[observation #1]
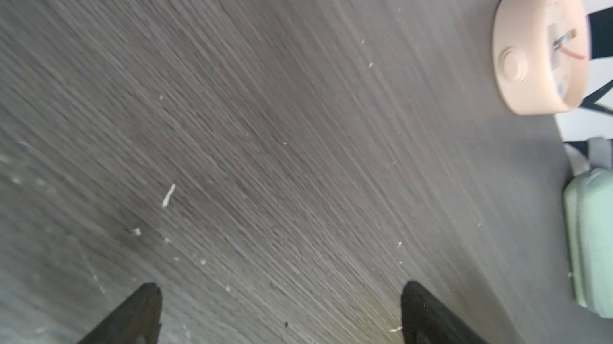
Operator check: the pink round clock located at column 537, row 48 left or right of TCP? right
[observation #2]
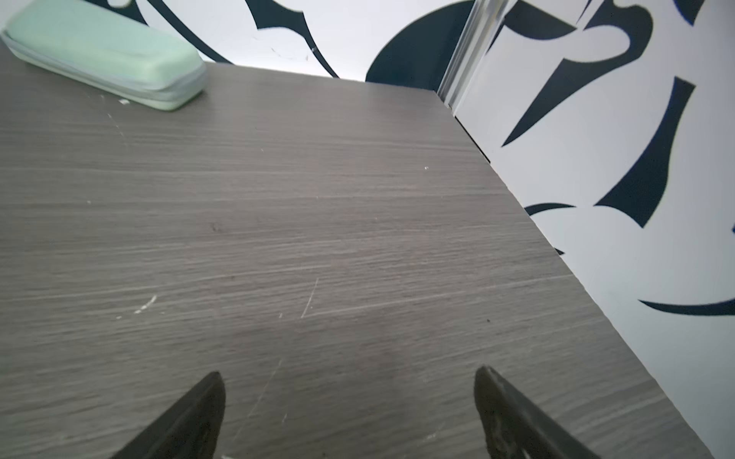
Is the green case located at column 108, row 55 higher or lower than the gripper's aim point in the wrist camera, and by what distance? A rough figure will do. 0.11 meters up
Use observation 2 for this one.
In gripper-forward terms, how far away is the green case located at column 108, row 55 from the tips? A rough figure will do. 0.20 meters
